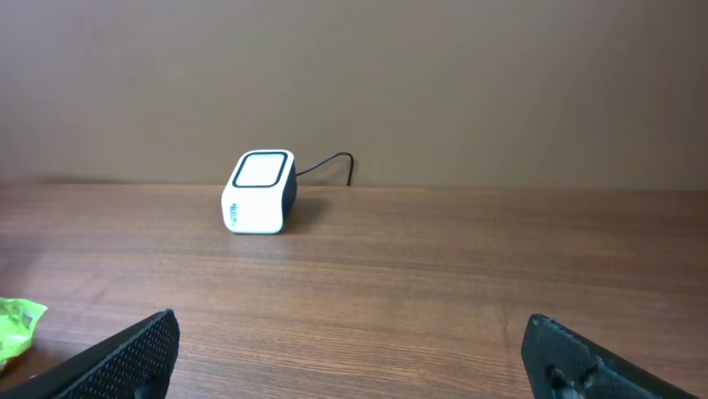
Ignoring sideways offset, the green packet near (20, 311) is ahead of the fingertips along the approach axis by 173 mm.
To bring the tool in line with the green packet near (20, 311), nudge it left.
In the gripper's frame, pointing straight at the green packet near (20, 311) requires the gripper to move down.
